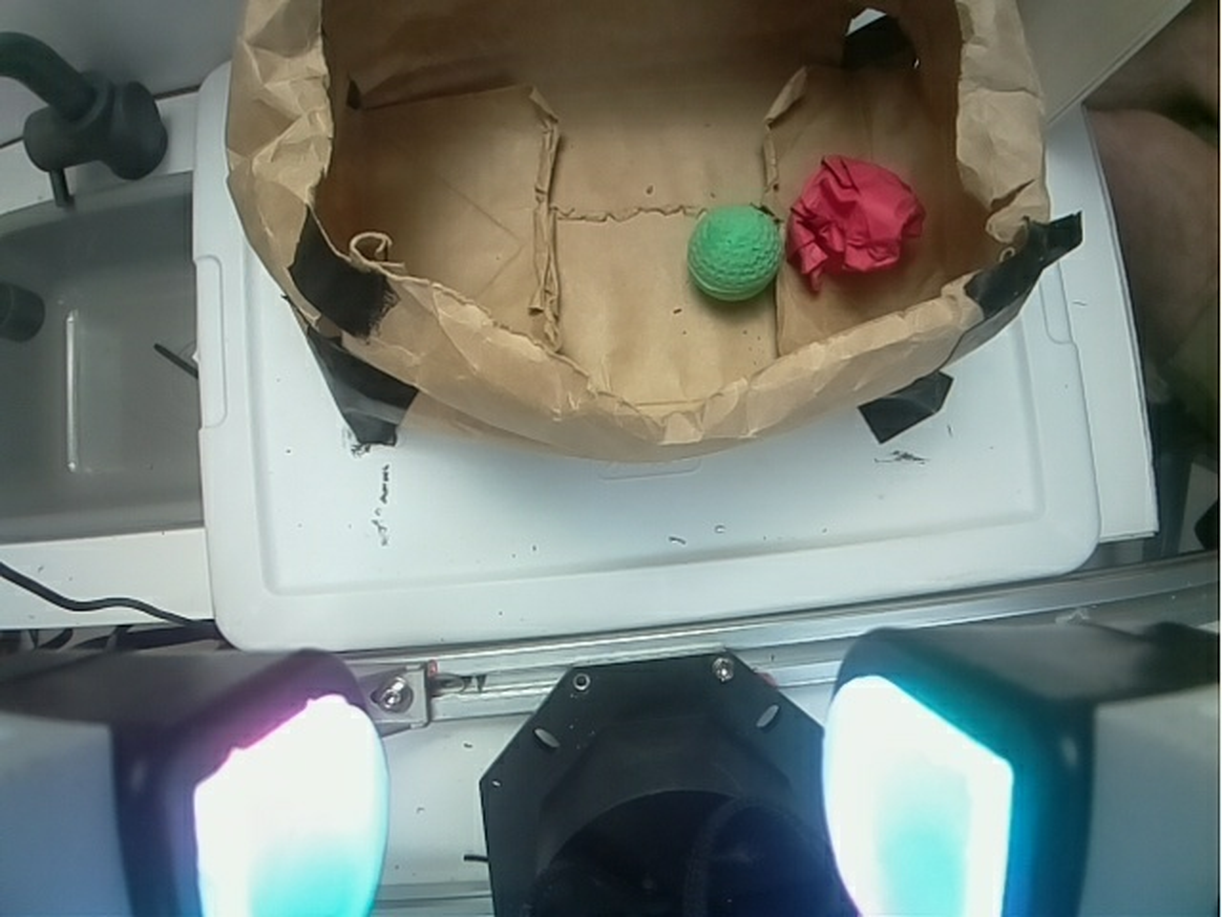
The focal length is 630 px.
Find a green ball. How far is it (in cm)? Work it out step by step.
Pixel: (736, 239)
Edges: (688, 254), (781, 254)
Span in pixels = 781 - 688 = 93 px
Real span: about 3.9 cm
Distance = focal length * real span / span in pixels = 630 * 3.9 / 93 = 26.4 cm
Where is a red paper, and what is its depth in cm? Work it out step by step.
Pixel: (854, 214)
Edges: (806, 278), (891, 172)
Span in pixels = sqrt((891 - 806)^2 + (278 - 172)^2) = 136 px
Real span: about 5.2 cm
Distance = focal length * real span / span in pixels = 630 * 5.2 / 136 = 24.1 cm
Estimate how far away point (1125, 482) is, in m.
0.277
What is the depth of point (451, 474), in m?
0.285
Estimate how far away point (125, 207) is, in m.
0.308
